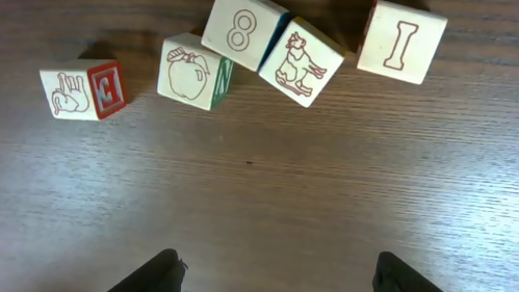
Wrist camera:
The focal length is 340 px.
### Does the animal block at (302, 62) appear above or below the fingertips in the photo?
above

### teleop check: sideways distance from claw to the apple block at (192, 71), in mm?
42 millimetres left

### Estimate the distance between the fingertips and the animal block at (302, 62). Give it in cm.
approximately 10 centimetres

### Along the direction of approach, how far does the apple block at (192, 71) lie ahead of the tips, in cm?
approximately 10 centimetres

